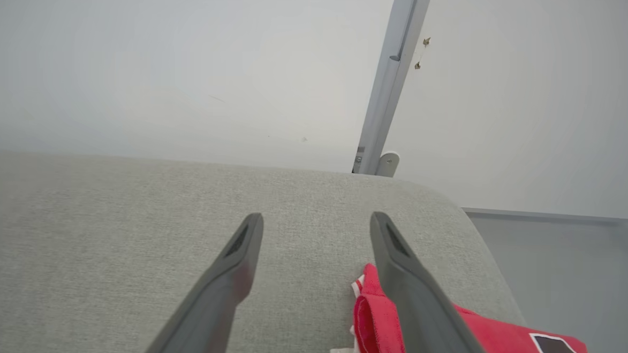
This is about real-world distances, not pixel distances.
Input: Say how far the spot at (429, 163) is from the spot at (323, 313). Tell me briefly.
Output: Straight line: 468 mm.
Input: How far back from the lens is the spot at (323, 313)? Tell me briefly.
Output: Looks like 209 mm.
Input: How far away does the spot at (429, 163) sit from the point where this was shot? Answer in a sentence.
Output: It's about 583 mm away.
Input: How much distance separates the camera from the grey post @ (391, 79)? Answer in a sentence.
Output: I'd estimate 434 mm.
Input: Work out how far the spot at (407, 305) is from the camera's viewpoint. Answer in a sentence.
Output: That's 73 mm.
Input: The spot at (57, 338) or the spot at (460, 190), farther from camera? Answer in a sentence.
Output: The spot at (460, 190) is more distant.
